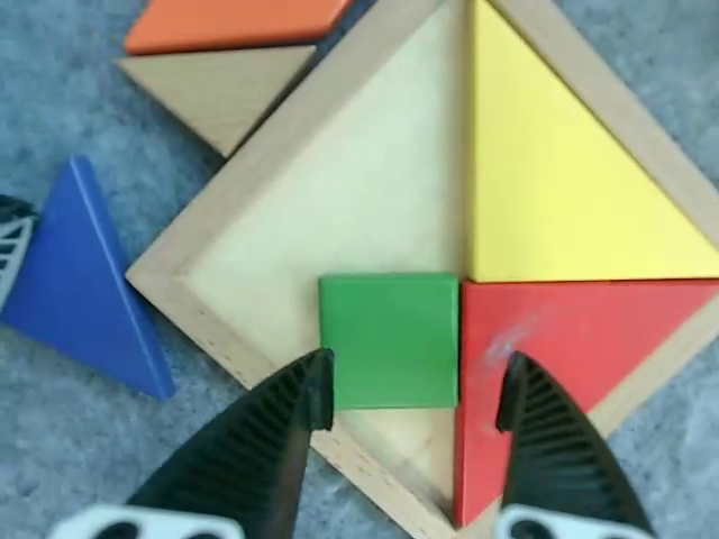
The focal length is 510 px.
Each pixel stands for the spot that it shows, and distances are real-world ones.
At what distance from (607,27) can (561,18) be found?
0.69 inches

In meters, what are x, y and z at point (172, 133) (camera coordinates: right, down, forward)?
(-0.051, -0.035, 0.129)

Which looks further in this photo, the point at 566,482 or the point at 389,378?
the point at 389,378

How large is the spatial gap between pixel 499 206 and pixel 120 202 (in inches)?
3.79

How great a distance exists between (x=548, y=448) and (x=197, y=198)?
0.094 metres

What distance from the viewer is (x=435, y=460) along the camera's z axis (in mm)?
142

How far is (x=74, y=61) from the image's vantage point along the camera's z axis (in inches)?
4.93

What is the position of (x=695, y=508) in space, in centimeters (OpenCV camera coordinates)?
(9.6, 7.1, 14.9)

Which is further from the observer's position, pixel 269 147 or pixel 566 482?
pixel 269 147

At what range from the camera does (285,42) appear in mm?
121

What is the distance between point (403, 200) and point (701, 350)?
9.4 centimetres

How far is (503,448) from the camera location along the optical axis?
0.134m

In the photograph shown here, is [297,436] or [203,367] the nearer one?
[297,436]

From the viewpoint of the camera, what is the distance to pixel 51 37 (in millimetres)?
124

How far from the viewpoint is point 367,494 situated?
13.6 cm

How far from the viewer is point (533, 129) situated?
123 mm

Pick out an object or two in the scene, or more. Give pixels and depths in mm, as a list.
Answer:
- square wooden tray (170,263): 124 mm
- red triangle (539,327): 129 mm
- yellow triangle (563,191): 125 mm
- green square (388,336): 127 mm

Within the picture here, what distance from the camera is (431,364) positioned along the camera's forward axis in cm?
12.9
